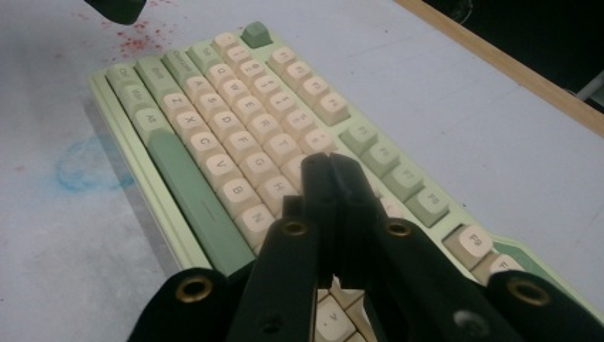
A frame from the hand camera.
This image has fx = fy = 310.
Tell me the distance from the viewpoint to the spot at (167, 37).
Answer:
Approx. 0.277 m.
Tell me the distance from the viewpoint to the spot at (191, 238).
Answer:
Approx. 0.148 m.
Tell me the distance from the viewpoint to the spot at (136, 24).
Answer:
Approx. 0.280 m.
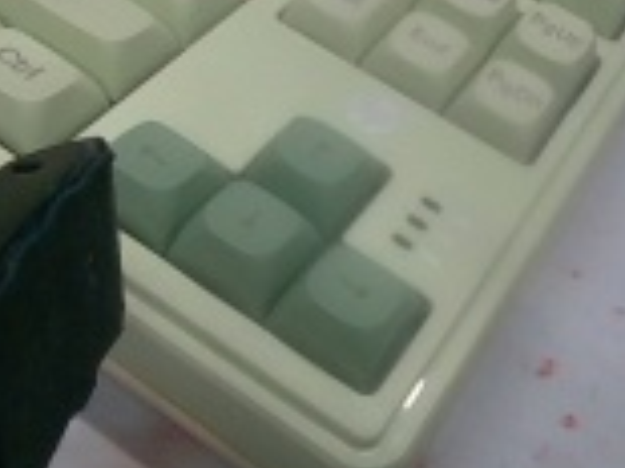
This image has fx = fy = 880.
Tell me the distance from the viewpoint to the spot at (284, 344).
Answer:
Approx. 0.132 m.
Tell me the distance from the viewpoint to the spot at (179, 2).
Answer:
Approx. 0.162 m.
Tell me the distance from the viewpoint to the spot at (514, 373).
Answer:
Approx. 0.164 m.
